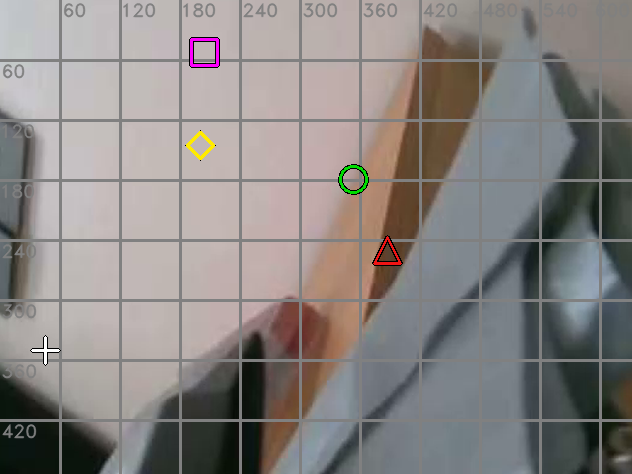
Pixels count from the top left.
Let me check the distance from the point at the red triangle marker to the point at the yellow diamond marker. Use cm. 26.3 cm
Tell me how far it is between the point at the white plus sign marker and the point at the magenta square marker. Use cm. 33.1 cm
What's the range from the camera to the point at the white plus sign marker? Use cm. 60.9 cm
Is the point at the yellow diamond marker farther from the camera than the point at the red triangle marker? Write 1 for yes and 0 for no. 1
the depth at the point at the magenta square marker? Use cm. 41.8 cm
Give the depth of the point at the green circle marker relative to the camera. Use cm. 42.9 cm
